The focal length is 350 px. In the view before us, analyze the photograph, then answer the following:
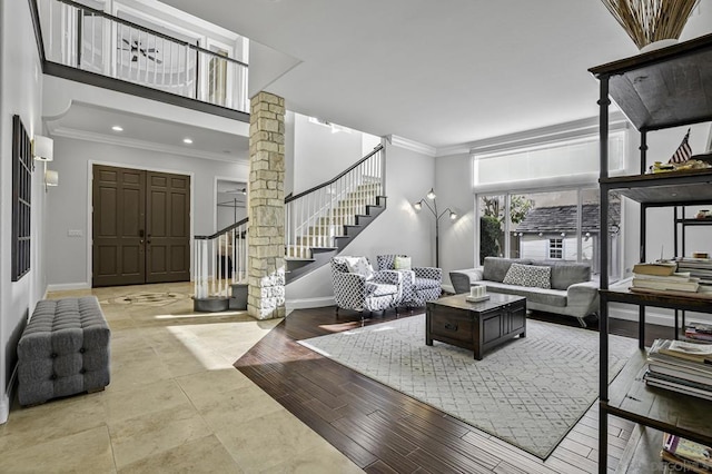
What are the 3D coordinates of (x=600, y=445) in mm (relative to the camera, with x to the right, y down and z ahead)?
(971, 829, 1393)

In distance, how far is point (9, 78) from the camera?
93.0 inches

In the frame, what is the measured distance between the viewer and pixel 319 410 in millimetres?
2398

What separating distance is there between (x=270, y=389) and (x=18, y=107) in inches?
114

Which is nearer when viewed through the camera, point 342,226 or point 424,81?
point 424,81

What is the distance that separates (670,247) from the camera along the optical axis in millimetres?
4715

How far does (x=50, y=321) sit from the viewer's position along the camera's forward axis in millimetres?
2734

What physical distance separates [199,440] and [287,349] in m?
1.59

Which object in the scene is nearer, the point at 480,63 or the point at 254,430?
the point at 254,430

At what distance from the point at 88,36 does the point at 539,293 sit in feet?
30.7

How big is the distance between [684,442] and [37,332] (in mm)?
3745

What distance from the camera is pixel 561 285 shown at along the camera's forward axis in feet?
17.2

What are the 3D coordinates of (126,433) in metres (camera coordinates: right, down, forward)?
(-1.38, 1.18, 2.10)

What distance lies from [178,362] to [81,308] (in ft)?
3.26

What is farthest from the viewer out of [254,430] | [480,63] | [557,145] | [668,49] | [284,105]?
[557,145]

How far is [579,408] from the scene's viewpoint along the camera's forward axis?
2.40 m

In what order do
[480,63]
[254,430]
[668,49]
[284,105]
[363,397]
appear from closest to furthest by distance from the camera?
[668,49] → [254,430] → [363,397] → [480,63] → [284,105]

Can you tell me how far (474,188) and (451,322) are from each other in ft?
13.5

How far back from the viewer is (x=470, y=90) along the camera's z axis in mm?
4531

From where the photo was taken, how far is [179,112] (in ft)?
19.7

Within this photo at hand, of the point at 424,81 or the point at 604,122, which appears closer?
the point at 604,122

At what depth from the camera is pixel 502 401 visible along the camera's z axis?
8.24ft

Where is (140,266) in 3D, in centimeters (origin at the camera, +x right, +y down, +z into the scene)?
(-467, 64, 760)
